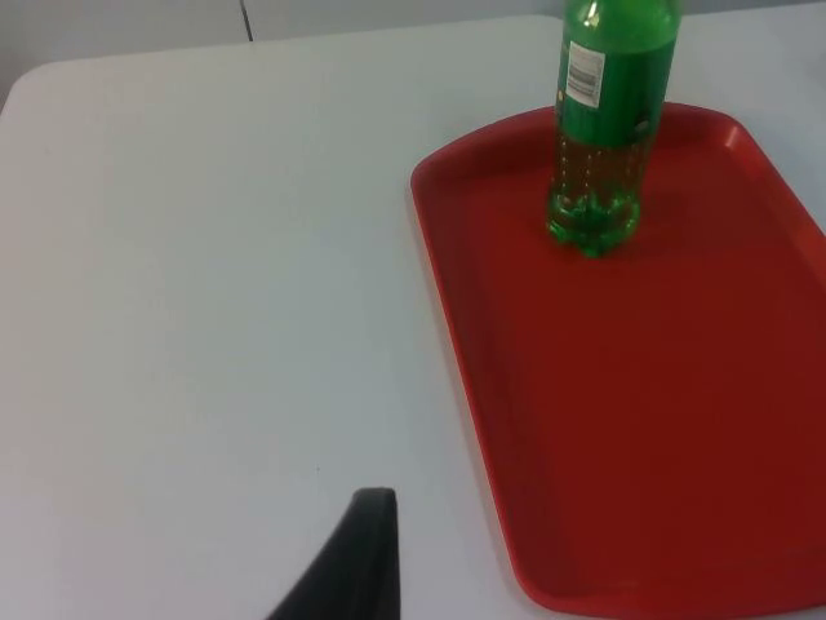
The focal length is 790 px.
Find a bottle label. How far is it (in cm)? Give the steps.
Location: (612, 93)
Opposite edges: (559, 86), (663, 96)
Size in the image = √((663 − 559)² + (96 − 86)²) = 104 px
Actual size ≈ 5.8 cm
Depth = focal length × actual size ÷ size in the image = 790 × 5.8 ÷ 104 = 44.1 cm
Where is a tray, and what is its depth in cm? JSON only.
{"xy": [647, 380], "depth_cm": 47.1}
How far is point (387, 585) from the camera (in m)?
0.09
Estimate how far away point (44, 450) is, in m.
0.46
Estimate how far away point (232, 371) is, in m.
0.49
